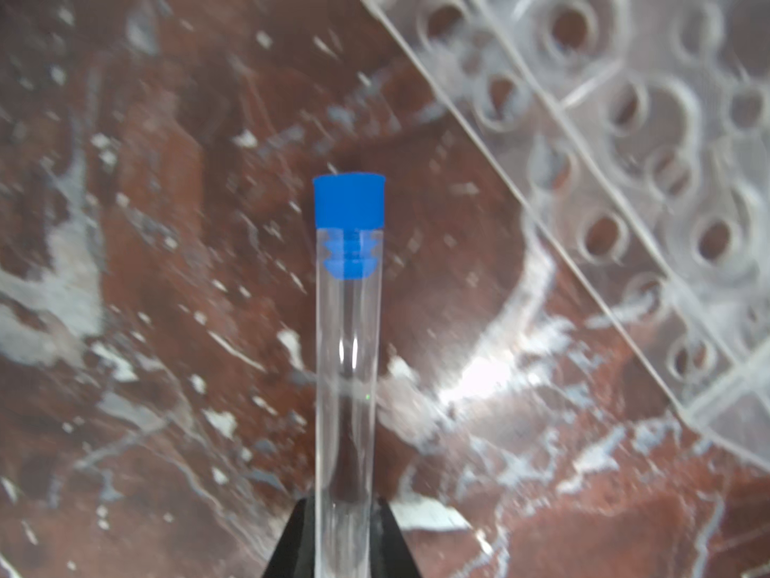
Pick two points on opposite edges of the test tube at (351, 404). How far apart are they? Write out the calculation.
Actual size ≈ 1.6 cm
Edge pixels: (316, 404), (375, 404)
Apparent size = 375 - 316 = 59 px
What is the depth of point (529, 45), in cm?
8.1
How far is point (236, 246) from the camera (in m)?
0.090
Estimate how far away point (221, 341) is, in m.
0.095
